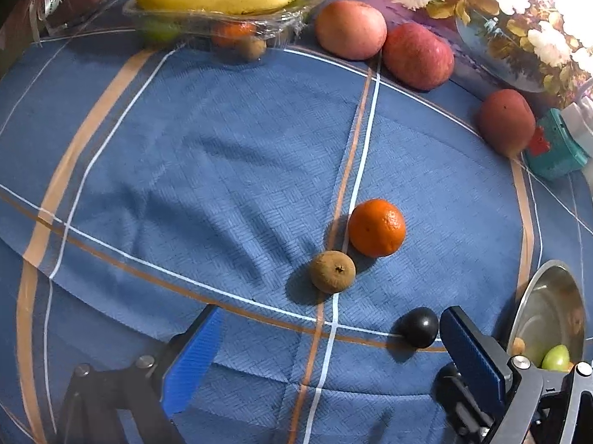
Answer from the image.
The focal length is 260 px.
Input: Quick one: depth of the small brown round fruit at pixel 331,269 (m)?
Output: approximately 0.142 m
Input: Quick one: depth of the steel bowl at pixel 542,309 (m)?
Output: approximately 0.223 m
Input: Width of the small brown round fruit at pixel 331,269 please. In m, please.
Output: approximately 0.026 m
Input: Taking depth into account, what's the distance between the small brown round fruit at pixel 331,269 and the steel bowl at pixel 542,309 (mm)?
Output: approximately 273 mm
